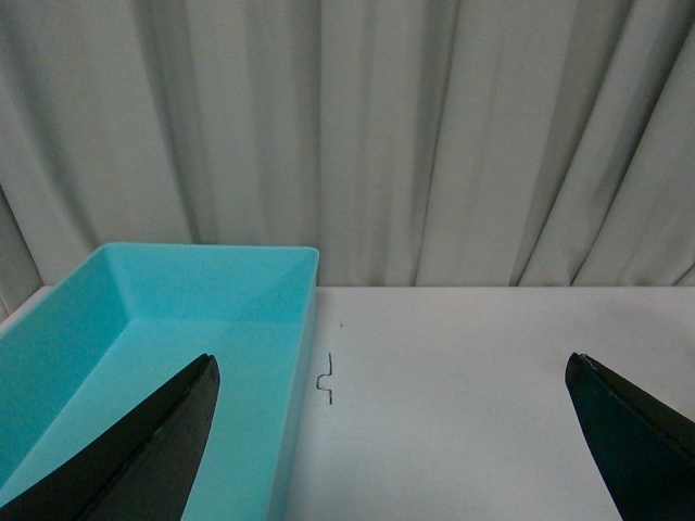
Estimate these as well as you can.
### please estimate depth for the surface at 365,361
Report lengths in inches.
~18.5 in

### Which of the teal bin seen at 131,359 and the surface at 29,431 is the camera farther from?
The teal bin seen at 131,359

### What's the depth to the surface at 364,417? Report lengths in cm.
~40.7 cm

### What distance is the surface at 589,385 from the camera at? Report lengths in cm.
~9.3 cm

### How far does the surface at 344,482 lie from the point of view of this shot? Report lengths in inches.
~13.8 in

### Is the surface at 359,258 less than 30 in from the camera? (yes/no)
Yes

